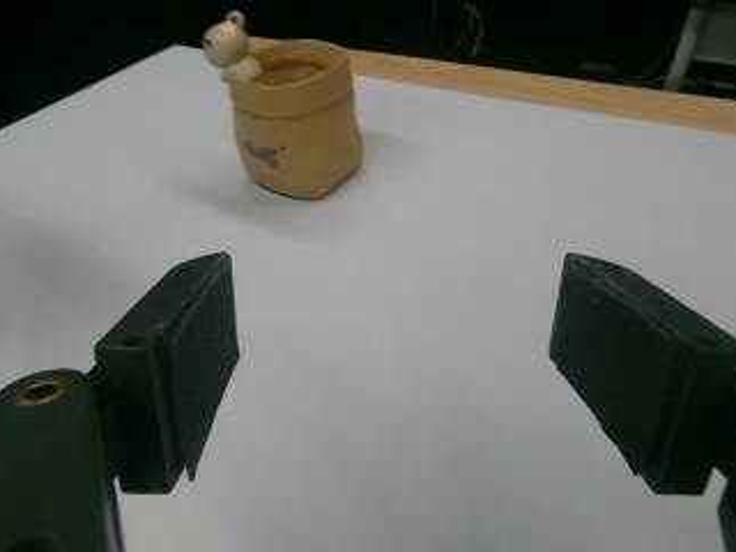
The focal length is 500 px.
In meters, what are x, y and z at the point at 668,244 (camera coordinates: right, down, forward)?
(0.152, -0.016, 0.256)

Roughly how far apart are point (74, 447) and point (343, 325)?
188 millimetres

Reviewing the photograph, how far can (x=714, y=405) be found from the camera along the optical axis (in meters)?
0.068

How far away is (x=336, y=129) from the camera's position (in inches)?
11.81

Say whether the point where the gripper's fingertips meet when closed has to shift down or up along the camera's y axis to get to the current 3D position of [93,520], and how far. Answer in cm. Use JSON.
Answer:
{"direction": "down", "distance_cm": 1.7}

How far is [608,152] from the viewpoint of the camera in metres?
0.322

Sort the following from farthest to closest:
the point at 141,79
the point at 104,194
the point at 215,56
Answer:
the point at 141,79 → the point at 104,194 → the point at 215,56

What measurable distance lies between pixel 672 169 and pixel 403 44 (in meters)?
1.498

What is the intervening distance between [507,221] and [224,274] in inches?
8.60

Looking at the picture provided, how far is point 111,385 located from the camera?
2.68 inches

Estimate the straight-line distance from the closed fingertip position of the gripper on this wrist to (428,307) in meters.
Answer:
0.135

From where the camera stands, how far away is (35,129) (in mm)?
457

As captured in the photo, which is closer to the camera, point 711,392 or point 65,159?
point 711,392

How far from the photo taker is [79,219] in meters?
0.339

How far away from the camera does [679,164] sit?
0.998 ft

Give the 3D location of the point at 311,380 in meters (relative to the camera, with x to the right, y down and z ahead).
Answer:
(-0.025, 0.046, 0.221)

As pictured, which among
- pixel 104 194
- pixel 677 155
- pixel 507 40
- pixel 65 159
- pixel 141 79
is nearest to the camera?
pixel 677 155

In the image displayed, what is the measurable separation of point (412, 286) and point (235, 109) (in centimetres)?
15.7

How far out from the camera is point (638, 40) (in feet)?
4.925

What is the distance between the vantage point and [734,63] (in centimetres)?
133.7

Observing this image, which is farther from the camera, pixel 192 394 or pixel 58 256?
pixel 58 256

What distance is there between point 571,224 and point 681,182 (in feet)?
0.247

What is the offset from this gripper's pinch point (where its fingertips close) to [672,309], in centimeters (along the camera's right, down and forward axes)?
(4.0, -0.1, -3.6)

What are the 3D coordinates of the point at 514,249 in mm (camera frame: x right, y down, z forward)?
(77, -14, 267)

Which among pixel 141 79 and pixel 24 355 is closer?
pixel 24 355

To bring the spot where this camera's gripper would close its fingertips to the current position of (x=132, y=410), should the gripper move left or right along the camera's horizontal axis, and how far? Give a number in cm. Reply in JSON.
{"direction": "left", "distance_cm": 3.9}

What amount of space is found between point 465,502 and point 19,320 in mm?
252
